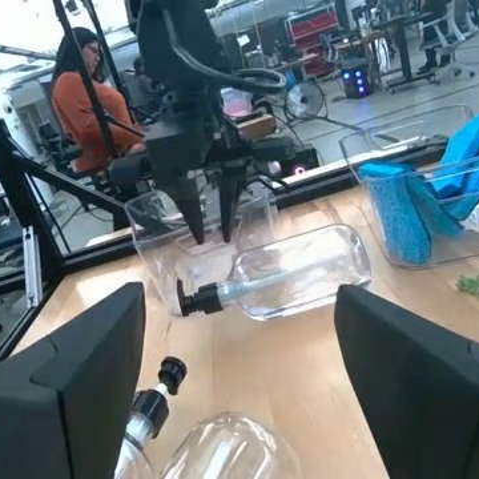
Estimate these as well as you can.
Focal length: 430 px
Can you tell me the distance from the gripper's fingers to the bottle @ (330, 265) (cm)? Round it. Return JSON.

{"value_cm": 31}

